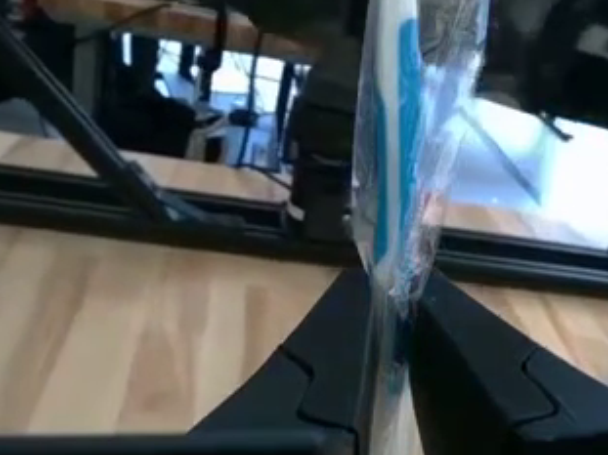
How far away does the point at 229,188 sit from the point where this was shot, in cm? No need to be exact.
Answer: Approximately 63 centimetres.
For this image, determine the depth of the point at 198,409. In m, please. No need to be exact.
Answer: Approximately 0.39 metres.
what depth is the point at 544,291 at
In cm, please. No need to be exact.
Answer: Approximately 59 centimetres.
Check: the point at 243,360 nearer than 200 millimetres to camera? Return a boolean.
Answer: False
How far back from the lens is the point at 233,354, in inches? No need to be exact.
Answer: Approximately 17 inches.
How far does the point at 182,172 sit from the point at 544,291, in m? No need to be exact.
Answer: Approximately 0.37 metres.
